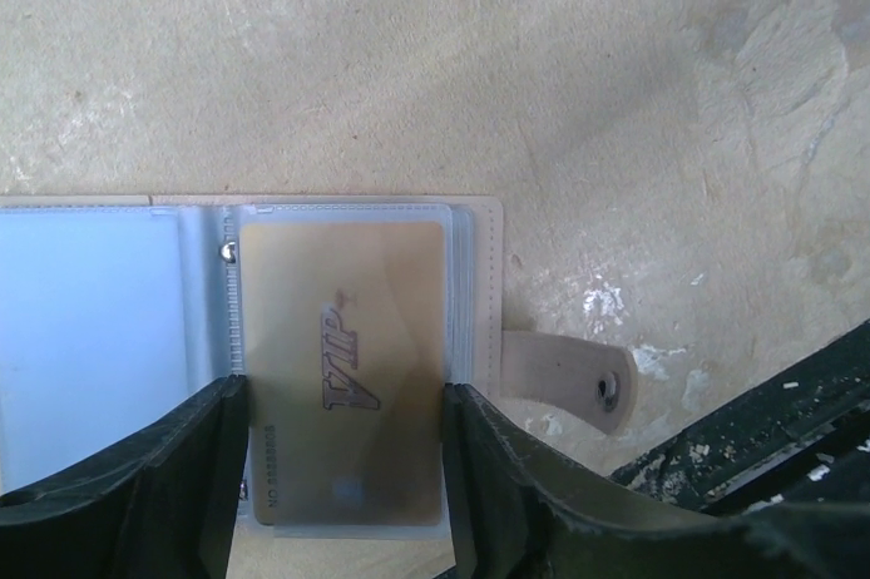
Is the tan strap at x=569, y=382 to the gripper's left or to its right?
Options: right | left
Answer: right
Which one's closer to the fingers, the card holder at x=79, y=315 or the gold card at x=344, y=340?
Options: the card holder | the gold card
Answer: the gold card
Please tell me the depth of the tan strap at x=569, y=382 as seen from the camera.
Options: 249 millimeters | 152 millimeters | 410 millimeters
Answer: 152 millimeters
